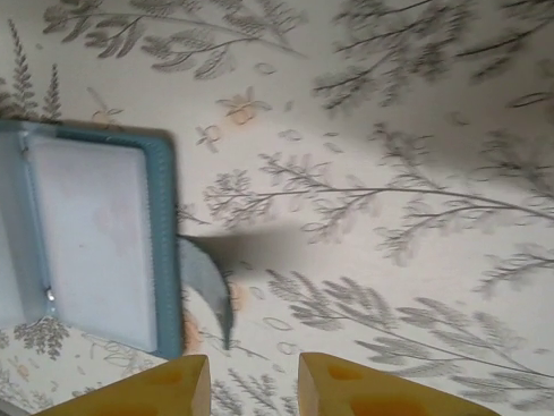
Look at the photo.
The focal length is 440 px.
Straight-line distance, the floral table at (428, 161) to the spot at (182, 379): 3.8 in.
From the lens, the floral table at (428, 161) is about 5.4 in away.
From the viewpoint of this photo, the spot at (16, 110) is 7.6 in away.
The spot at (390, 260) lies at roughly 6.0 in from the camera.
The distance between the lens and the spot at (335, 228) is 6.1 in.
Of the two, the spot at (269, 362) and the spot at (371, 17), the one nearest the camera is the spot at (371, 17).
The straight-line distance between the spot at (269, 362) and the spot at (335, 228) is 2.7 in.
